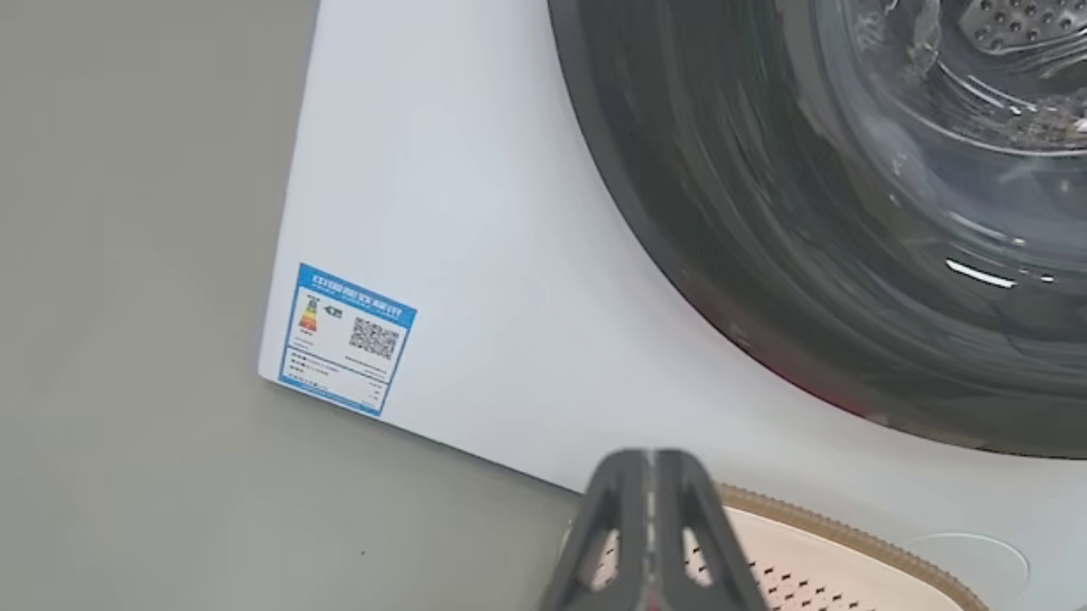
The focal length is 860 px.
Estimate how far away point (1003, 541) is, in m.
0.586
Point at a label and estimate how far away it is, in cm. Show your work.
Pixel: (350, 323)
Edge pixels: (289, 322), (397, 361)
Apparent span = √((397 - 289)² + (361 - 322)²) = 115 px
Physical span ≈ 6.5 cm
Distance = focal length × physical span / apparent span = 860 × 6.5 / 115 = 48.6 cm
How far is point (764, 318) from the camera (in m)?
0.418
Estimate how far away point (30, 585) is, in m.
0.437
